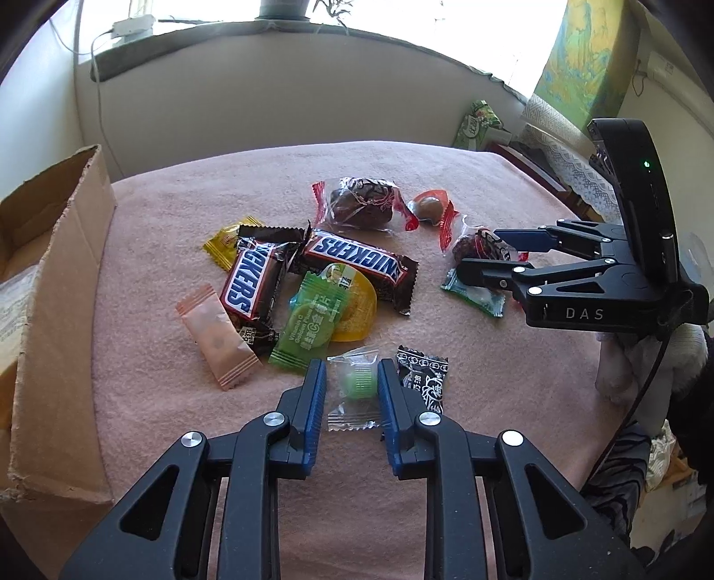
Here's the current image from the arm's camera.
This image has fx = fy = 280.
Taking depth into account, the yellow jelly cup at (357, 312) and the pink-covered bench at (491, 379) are 8.7 cm apart.
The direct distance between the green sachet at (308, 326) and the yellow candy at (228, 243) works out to 7.8 cm.
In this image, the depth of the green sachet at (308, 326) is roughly 12.7 cm.
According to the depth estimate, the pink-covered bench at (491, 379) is 13.8 cm from the camera.
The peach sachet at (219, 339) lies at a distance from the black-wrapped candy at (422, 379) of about 9.6 cm.
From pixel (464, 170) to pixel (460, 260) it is 21.4 cm.
